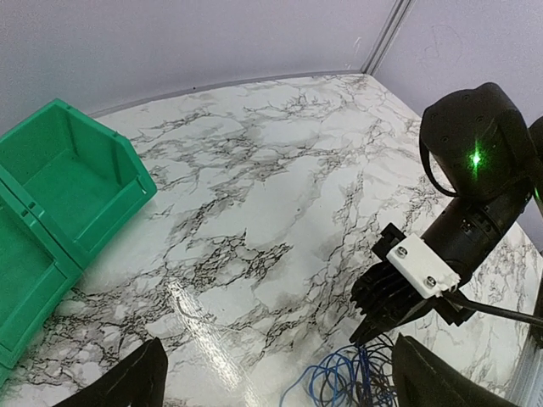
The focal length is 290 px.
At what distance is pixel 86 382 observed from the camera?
186mm

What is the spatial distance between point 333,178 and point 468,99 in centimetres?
27.2

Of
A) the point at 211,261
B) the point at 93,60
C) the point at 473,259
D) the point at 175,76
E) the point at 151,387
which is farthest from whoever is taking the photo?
the point at 175,76

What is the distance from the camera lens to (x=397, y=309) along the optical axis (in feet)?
0.458

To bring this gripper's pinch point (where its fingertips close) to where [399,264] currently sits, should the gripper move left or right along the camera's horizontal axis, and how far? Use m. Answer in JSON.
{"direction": "right", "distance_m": 0.068}

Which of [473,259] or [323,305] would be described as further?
[323,305]

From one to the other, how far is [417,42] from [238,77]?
0.505 meters

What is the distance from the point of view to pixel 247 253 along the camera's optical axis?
311 mm

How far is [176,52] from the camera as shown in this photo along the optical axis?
0.403 m

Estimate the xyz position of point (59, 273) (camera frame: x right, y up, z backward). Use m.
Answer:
(-0.193, -0.057, -0.200)

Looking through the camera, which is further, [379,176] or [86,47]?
[379,176]

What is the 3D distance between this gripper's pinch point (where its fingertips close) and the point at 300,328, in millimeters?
197

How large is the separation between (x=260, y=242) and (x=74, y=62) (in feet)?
1.207

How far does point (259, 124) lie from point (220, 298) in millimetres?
287

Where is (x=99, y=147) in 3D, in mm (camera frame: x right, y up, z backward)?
(-199, 69, -275)

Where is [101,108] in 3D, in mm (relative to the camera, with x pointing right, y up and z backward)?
(-288, 165, -390)

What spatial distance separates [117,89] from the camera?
38.7 centimetres

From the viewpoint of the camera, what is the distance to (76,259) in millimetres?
213

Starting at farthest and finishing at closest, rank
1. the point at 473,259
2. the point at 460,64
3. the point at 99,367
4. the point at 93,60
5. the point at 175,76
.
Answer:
the point at 460,64 → the point at 175,76 → the point at 93,60 → the point at 99,367 → the point at 473,259

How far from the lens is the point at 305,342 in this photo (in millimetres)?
269

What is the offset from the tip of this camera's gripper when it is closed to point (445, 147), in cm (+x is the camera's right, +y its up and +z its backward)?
(10.6, 9.2, -6.4)

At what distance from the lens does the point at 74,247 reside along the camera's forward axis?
0.212 metres

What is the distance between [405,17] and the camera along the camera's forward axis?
61.4 cm

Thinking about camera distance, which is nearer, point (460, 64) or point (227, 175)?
point (227, 175)

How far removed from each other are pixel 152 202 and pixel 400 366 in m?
0.305

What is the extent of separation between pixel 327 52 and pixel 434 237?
1.911 feet

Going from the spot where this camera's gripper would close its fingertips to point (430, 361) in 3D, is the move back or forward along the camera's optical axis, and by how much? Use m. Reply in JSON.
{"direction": "back", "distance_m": 0.024}
